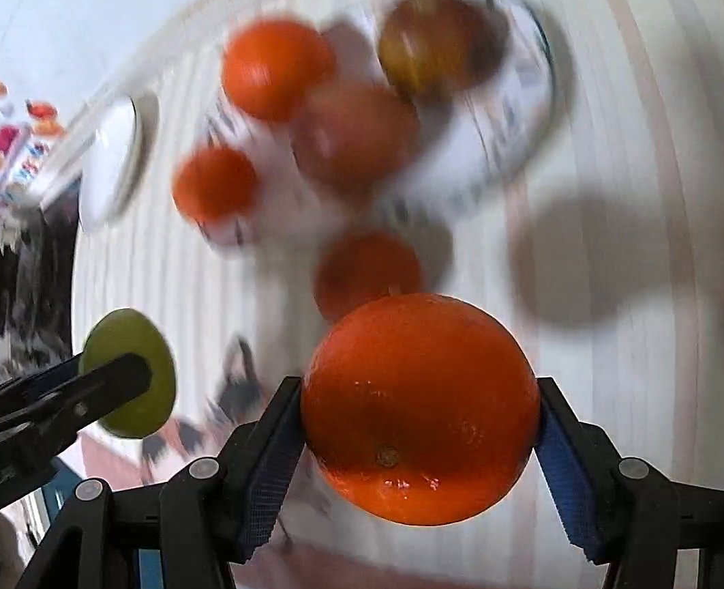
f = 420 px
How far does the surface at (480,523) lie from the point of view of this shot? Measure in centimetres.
19.9 cm
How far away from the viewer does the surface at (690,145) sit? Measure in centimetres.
15.1 cm
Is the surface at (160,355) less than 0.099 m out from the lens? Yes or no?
no
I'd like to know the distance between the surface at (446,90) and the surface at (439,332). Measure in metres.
0.147 m
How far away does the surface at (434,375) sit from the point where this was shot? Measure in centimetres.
8.6 cm
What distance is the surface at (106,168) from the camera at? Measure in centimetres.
47.9 cm
